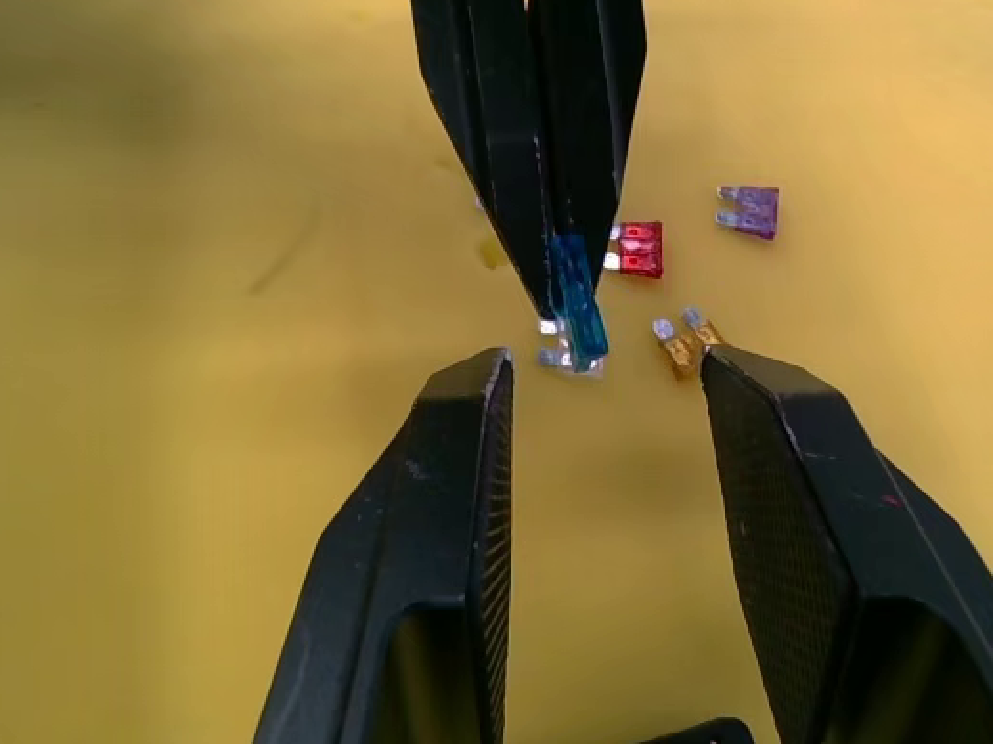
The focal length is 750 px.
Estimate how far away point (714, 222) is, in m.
0.24
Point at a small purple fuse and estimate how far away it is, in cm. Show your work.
Location: (756, 205)
Edge pixels: (722, 211), (777, 214)
Apparent size = √((777 - 722)² + (214 - 211)²) = 55 px
Physical size ≈ 1.8 cm
Depth = focal length · physical size / apparent size = 750 · 1.8 / 55 = 24.5 cm
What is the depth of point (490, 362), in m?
0.09
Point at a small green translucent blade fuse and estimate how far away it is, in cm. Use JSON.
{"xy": [586, 331], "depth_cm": 11.1}
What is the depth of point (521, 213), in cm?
10.5
